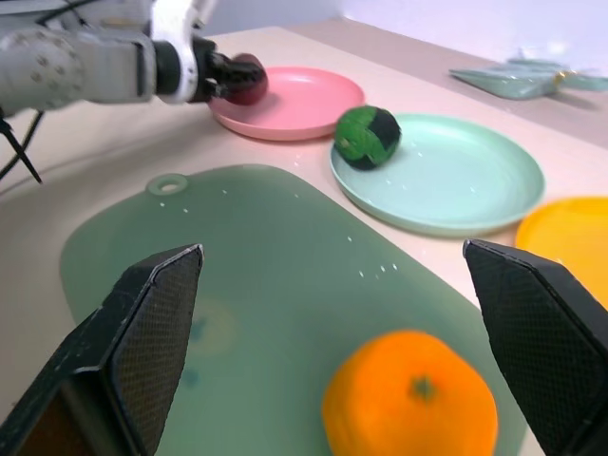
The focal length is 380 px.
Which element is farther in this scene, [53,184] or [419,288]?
[53,184]

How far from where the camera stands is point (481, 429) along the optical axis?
5.66 inches

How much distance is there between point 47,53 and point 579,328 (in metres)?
0.335

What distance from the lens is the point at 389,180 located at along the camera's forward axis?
13.98 inches

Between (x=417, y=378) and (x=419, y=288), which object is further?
(x=419, y=288)

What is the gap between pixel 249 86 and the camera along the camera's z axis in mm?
410

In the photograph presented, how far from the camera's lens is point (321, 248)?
287mm

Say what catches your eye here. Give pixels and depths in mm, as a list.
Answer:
- mint green plate [465, 181]: 350 mm
- orange fruit [410, 404]: 145 mm
- green fruit [368, 138]: 343 mm

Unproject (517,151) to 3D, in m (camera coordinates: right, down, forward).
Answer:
(0.206, -0.071, 0.352)

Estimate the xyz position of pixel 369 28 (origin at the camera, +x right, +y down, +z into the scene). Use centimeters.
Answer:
(14.9, -42.8, 80.2)

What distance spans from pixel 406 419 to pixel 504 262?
0.292 feet

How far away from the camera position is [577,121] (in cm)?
46.0

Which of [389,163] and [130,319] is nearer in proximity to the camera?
[130,319]

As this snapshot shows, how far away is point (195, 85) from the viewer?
0.357 m

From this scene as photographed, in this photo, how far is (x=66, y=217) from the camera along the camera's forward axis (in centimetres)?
31.5

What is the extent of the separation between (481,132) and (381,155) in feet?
0.385

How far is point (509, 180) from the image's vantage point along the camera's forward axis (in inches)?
13.38

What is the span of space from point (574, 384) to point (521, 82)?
583 mm
